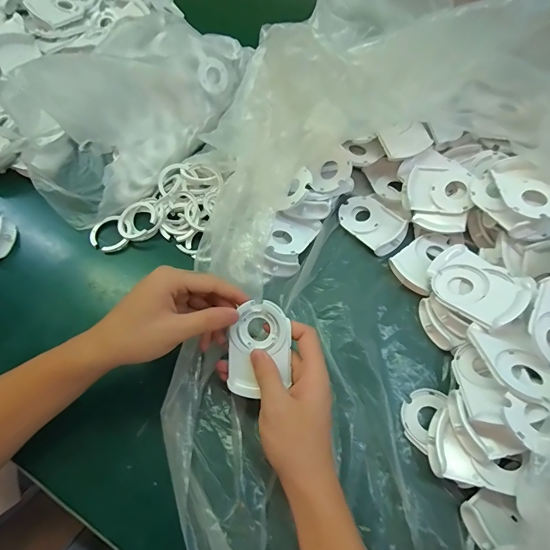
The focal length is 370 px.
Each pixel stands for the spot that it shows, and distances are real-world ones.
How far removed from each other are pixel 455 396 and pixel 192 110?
1.528 feet

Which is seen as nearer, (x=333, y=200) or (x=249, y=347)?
(x=249, y=347)

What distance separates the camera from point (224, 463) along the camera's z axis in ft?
1.054

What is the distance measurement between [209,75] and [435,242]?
1.226ft

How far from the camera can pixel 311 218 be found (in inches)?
17.46

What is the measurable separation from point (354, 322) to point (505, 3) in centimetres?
32.1

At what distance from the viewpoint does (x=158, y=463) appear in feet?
1.073

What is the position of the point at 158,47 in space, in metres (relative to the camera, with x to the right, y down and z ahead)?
(-0.162, -0.317, 0.515)

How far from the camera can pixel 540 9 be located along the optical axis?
333mm

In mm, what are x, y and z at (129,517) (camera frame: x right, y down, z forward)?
(-122, 205, 312)

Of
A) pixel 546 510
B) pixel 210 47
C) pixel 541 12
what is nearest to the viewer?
pixel 546 510

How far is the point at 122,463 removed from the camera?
330 millimetres

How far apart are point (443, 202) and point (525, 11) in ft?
0.609

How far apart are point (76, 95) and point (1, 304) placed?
26.3 centimetres

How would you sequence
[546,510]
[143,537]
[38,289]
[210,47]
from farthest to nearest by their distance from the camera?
[210,47]
[38,289]
[143,537]
[546,510]

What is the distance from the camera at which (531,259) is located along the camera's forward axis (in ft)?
1.255

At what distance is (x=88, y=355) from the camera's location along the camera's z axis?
0.955ft

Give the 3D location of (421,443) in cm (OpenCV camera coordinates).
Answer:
(13.3, 15.2, 33.3)

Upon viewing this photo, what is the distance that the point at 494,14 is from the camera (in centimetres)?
34.2

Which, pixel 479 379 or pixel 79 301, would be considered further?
pixel 79 301

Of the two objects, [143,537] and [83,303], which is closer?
[143,537]

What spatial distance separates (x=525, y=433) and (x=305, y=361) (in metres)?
0.172

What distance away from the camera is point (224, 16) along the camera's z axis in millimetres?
972
